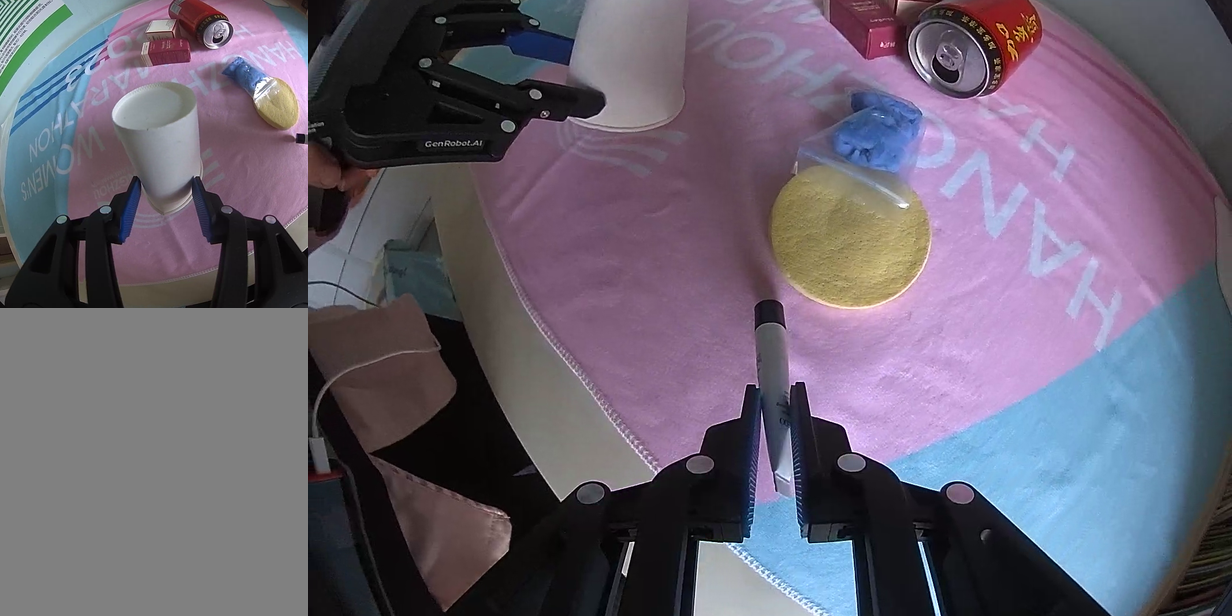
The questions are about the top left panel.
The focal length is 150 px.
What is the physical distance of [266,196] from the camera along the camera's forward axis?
13.4cm

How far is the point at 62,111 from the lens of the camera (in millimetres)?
248

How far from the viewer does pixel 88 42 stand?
279 millimetres

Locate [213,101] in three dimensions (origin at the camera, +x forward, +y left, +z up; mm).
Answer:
(170, -74, 65)

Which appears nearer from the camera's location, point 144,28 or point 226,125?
point 226,125

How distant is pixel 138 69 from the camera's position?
0.693ft

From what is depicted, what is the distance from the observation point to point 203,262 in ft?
0.467

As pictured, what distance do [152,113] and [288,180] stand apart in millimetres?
178

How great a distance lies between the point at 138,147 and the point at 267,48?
274mm

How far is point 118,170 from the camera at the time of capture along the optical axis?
19.2 centimetres

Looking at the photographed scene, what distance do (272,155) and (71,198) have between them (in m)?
0.287

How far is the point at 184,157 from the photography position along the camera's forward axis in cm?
8.7

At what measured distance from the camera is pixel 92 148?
8.27 inches

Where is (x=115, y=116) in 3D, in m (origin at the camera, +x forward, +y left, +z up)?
(0.081, 0.022, 0.020)

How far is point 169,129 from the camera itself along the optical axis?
71 millimetres

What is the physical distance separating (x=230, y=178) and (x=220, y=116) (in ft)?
0.243

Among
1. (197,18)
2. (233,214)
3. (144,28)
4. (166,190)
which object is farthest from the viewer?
(144,28)

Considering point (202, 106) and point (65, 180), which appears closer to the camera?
point (202, 106)

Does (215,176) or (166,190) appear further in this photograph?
(215,176)

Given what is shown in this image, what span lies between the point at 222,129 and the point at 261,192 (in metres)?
0.089

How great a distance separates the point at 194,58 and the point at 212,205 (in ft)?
0.676

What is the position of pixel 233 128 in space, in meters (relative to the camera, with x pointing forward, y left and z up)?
(0.158, -0.092, 0.030)

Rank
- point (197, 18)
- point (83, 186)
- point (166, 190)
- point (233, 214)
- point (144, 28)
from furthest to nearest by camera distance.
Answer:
point (144, 28) → point (83, 186) → point (197, 18) → point (166, 190) → point (233, 214)
